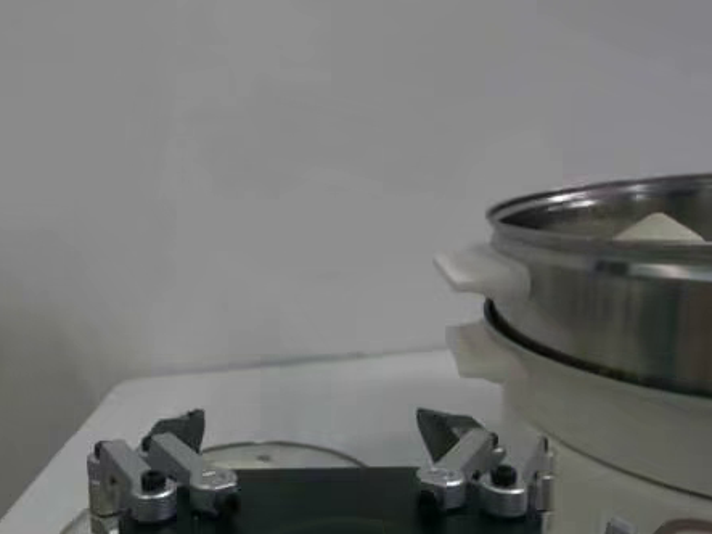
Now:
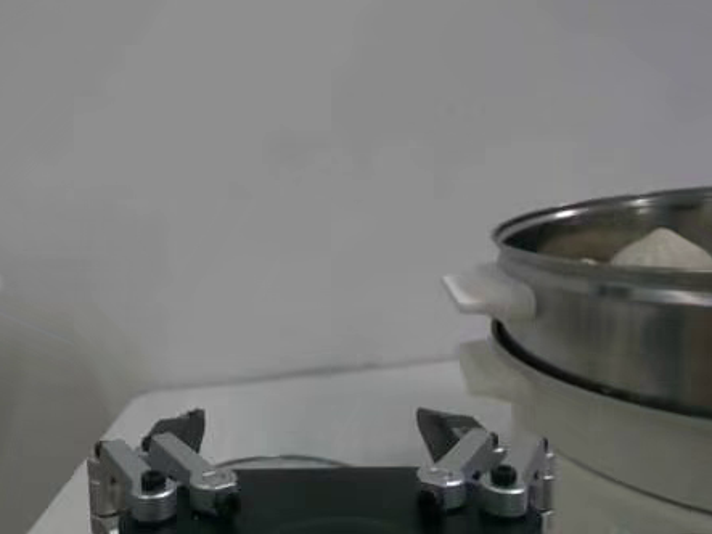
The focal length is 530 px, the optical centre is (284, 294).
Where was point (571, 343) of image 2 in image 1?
[566, 322]
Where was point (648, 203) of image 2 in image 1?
[645, 189]
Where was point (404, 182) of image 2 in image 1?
[396, 168]
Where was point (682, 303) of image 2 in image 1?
[681, 278]
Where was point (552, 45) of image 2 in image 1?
[548, 31]
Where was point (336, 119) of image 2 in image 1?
[329, 102]
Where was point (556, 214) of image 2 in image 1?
[553, 198]
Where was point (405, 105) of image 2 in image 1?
[399, 89]
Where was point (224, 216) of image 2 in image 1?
[212, 199]
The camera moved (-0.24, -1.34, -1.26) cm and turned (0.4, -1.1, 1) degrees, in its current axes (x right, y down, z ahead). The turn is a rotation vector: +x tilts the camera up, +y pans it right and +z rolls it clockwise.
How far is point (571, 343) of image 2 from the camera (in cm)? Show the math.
Same point in image 1: (566, 322)
Lens distortion: small
With the camera's turn undone = (566, 322) rotated by (-0.4, 1.1, -1) degrees = (580, 321)
Parallax in y = 321 - 343 = -22 px
Pixels from centre = 321 - 294 = 27 px
Depth = (focal length * move down - pixels from centre * move ahead) / parallax = (530 * (-1.34) - 27 * (-1.26)) / (-22) = (-710.2 - (-34.02)) / (-22) = -676.18 / (-22) = 30.7 cm
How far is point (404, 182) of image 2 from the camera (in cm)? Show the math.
Same point in image 1: (396, 168)
Lens distortion: small
With the camera's turn undone = (396, 168) rotated by (-0.4, 1.1, -1) degrees = (404, 169)
Parallax in y = 169 - 182 = -13 px
Pixels from centre = 169 - 294 = -125 px
Depth = (focal length * move down - pixels from centre * move ahead) / parallax = (530 * (-1.34) - (-125) * (-1.26)) / (-13) = (-710.2 - 157.5) / (-13) = -867.7 / (-13) = 66.7 cm
